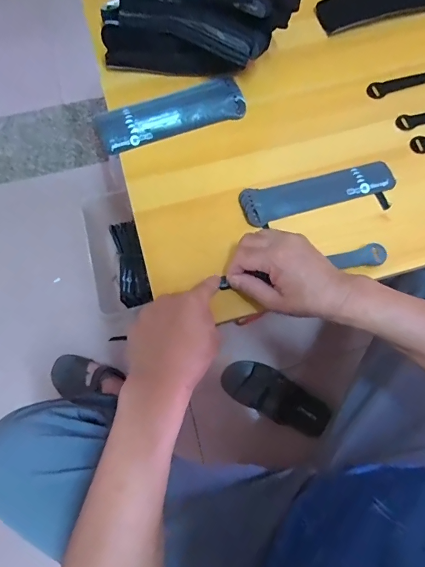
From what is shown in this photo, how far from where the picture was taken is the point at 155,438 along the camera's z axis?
0.995 feet

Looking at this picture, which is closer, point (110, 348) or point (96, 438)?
point (96, 438)

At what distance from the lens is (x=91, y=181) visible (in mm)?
992

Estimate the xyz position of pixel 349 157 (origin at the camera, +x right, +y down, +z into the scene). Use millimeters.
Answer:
(188, -173, 518)

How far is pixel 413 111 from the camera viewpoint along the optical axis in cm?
53.8

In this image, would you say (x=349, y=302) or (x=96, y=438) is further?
(x=96, y=438)

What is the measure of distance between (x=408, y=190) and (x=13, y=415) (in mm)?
551

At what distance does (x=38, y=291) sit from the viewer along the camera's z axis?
0.97 meters

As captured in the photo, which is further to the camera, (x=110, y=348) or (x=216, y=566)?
(x=110, y=348)

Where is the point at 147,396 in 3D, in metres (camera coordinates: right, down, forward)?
(-0.055, 0.094, 0.317)

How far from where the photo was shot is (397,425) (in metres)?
0.50

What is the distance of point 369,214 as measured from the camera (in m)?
0.48

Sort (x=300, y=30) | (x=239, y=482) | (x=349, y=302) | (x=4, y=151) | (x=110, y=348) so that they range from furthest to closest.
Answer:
(x=4, y=151), (x=110, y=348), (x=300, y=30), (x=239, y=482), (x=349, y=302)

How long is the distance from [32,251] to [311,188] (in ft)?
2.52

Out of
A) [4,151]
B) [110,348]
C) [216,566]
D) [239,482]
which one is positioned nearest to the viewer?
[216,566]

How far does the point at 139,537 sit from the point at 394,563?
175 millimetres

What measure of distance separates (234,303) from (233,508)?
24.3 cm

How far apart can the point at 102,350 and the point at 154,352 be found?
2.139 feet

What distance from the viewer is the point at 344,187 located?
0.49m

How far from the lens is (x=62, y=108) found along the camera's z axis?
3.700 ft

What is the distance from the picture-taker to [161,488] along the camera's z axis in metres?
0.29

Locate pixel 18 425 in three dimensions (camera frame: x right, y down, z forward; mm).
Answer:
(-207, 151, 403)

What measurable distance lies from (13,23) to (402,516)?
1.81 meters
